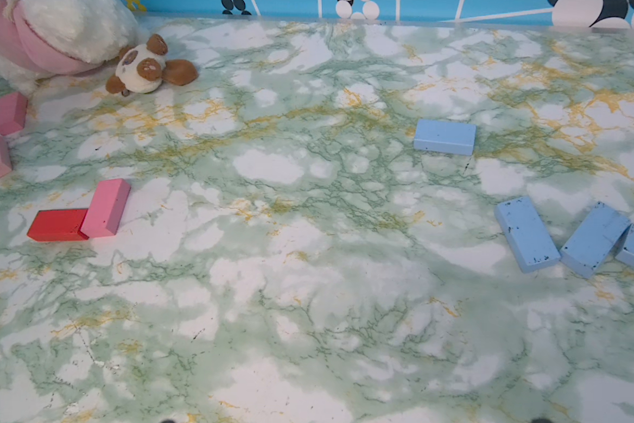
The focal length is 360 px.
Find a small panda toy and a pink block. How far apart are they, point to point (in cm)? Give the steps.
Small panda toy: pixel (145, 69), depth ~ 45.8 cm
Pink block: pixel (113, 191), depth ~ 39.3 cm
Difference across the image ~ 15.1 cm
Depth difference = 45.8 - 39.3 = 6.5 cm
Straight-line distance = sqrt(difference across the image**2 + depth difference**2) = sqrt(15.1**2 + 6.5**2) = 16.4 cm
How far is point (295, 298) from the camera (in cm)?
32.2
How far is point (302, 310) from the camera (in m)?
0.316
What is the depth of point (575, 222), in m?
0.328
